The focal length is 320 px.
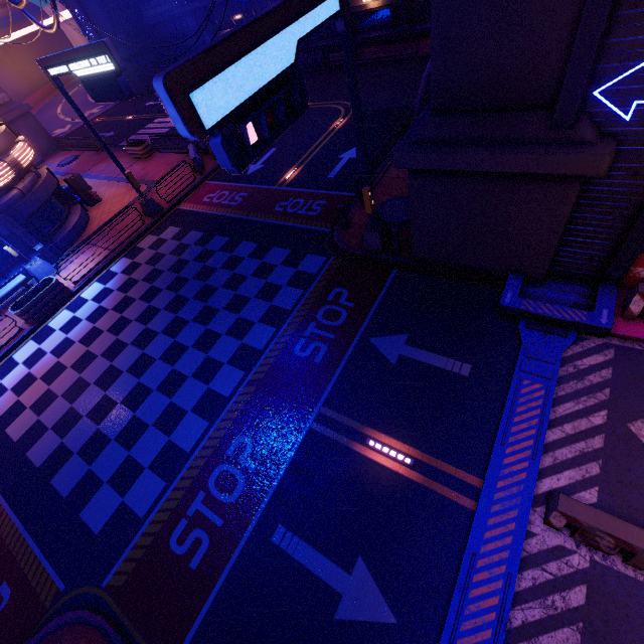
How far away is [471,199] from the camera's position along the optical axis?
844 centimetres

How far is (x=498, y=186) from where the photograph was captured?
7848 millimetres

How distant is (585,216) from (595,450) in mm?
5364

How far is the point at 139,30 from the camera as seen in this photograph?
36.7 m

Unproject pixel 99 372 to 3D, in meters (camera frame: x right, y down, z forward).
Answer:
(-8.31, 1.89, 12.01)

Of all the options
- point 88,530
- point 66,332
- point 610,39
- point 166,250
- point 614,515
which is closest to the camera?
point 610,39

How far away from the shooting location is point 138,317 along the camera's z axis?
528 inches

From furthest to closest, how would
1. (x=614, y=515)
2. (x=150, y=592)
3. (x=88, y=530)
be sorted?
(x=88, y=530), (x=150, y=592), (x=614, y=515)

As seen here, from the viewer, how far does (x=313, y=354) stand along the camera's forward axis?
1009 centimetres

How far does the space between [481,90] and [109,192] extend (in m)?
23.9

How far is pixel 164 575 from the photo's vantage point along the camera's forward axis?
744 cm

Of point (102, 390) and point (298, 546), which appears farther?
point (102, 390)

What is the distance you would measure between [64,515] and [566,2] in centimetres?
1594

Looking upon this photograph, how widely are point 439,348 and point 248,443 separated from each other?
5955mm

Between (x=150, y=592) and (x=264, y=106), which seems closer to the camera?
(x=264, y=106)

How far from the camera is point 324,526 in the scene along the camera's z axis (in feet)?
23.7

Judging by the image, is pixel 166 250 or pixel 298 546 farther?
pixel 166 250

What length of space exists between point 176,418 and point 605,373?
11592mm

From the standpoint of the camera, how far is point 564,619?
5.52 m

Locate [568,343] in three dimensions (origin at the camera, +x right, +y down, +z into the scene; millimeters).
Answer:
(6268, 551, 8203)

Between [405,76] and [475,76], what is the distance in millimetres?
19119

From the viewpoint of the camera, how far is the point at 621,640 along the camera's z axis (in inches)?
206

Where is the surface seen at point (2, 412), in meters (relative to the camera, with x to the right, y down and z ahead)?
(-11.94, 3.36, 12.03)
